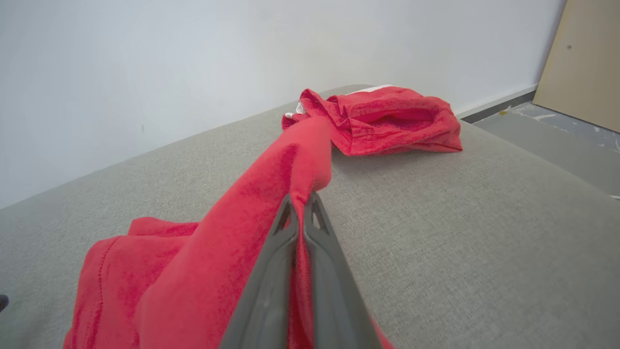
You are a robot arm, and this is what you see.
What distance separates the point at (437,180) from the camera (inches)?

8.7 inches

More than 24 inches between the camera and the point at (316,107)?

no

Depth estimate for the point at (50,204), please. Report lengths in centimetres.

31.1 centimetres

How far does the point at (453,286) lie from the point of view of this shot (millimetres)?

151 millimetres

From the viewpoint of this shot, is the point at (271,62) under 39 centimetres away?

no

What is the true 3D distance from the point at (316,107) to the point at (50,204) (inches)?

15.1 inches

